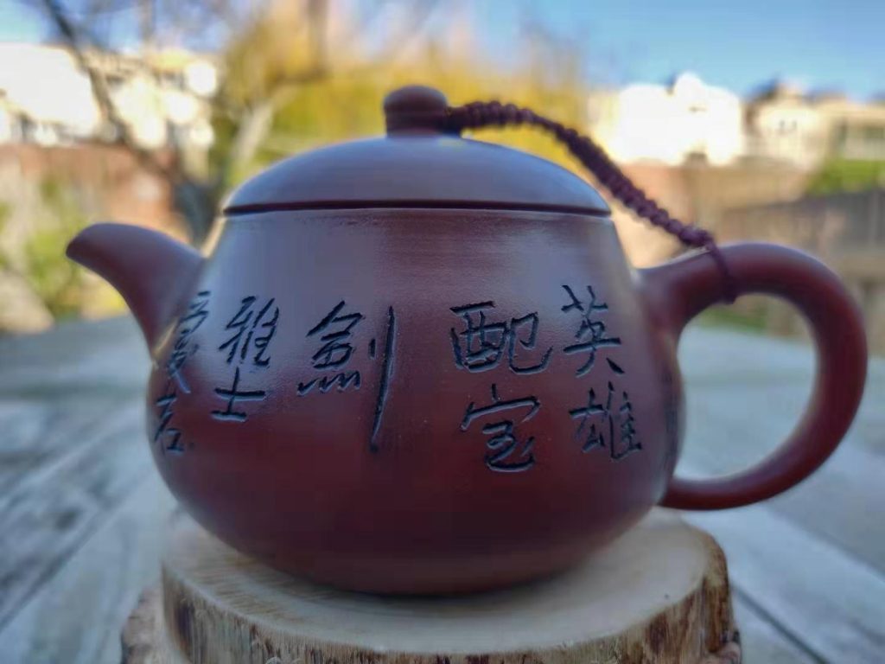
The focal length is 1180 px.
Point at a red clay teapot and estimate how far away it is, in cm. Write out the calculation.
Position in the image: (447, 360)
Edge pixels: (149, 347), (862, 366)
Apparent size = sqrt((862 - 149)**2 + (366 - 347)**2) = 713 px
Physical size ~ 12.6 cm
Distance from the camera = focal length * physical size / apparent size = 1180 * 12.6 / 713 = 20.9 cm
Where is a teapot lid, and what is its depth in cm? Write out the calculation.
Position in the image: (416, 171)
Edge pixels: (246, 181), (599, 194)
Apparent size = sqrt((599 - 246)**2 + (194 - 181)**2) = 353 px
Physical size ~ 6.5 cm
Distance from the camera = focal length * physical size / apparent size = 1180 * 6.5 / 353 = 21.7 cm
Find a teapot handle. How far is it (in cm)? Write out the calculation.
Position in the image: (828, 335)
Edge pixels: (754, 243), (788, 487)
Apparent size = sqrt((788 - 754)**2 + (487 - 243)**2) = 246 px
Physical size ~ 4.8 cm
Distance from the camera = focal length * physical size / apparent size = 1180 * 4.8 / 246 = 23.0 cm
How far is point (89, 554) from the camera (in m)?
0.346
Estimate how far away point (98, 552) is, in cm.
34.9
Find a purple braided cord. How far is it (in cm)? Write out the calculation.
Position in the image: (597, 169)
Edge pixels: (473, 102), (735, 288)
Apparent size = sqrt((735 - 473)**2 + (288 - 102)**2) = 321 px
Physical size ~ 6.7 cm
Distance from the camera = focal length * physical size / apparent size = 1180 * 6.7 / 321 = 24.6 cm
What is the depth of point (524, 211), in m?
0.213
